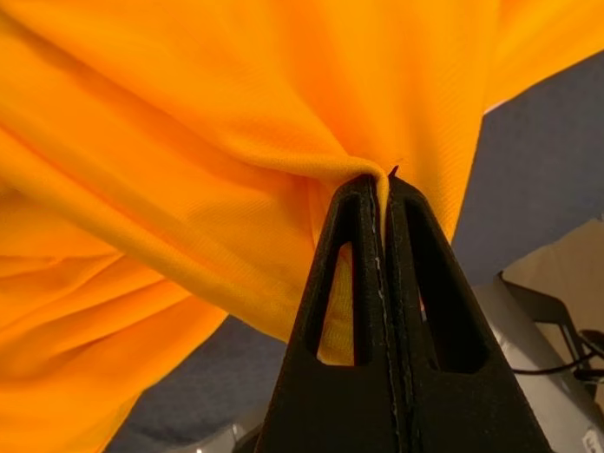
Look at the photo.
distance camera to the spot at (153,180): 130 mm
distance camera to the fabric at (257,102): 127 mm
distance camera to the spot at (226,197): 134 mm
distance camera to the spot at (151,330): 162 mm
distance camera to the spot at (38,344): 151 mm
distance camera to the spot at (191,92): 125 mm
estimated depth of the spot at (136,359): 160 mm
